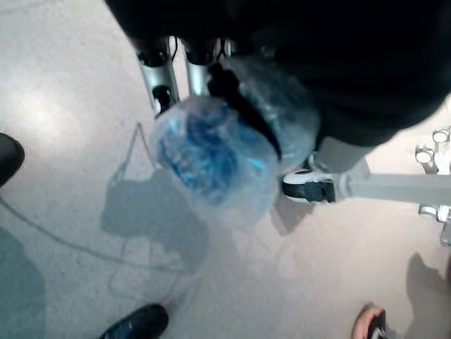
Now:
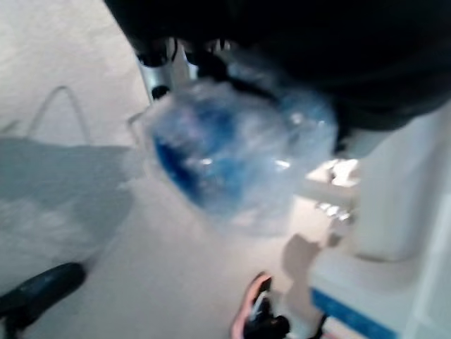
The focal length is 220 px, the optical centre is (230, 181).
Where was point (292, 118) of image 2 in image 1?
moved
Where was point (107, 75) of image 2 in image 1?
hidden
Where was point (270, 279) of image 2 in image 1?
[384, 313]
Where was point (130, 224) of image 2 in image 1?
[207, 256]
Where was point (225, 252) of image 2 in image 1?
[317, 281]
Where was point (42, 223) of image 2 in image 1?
[122, 264]
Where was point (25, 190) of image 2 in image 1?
[103, 230]
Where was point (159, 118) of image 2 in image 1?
moved
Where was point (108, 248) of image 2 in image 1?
[188, 286]
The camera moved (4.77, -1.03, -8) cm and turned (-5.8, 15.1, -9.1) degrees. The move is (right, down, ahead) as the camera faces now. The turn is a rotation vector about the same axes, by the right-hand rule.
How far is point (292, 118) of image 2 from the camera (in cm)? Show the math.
Match in image 1: it moved, so can't triangulate
Estimated depth ≈ 8.0 cm
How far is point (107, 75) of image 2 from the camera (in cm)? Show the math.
Match in image 1: hidden, so can't triangulate
Estimated depth ≈ 45.3 cm
